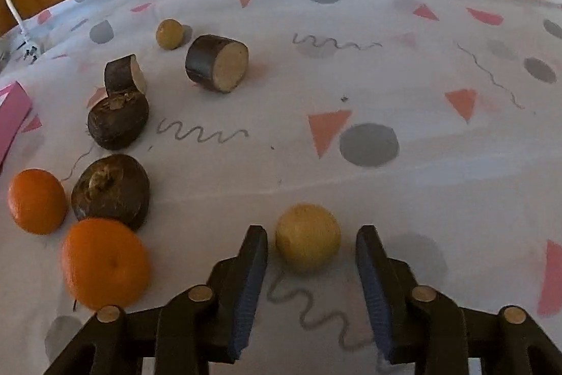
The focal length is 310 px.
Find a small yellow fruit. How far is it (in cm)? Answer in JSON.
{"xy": [308, 237], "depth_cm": 11.1}
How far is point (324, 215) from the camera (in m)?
0.116
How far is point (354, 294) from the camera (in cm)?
11.2
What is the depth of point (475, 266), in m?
0.112
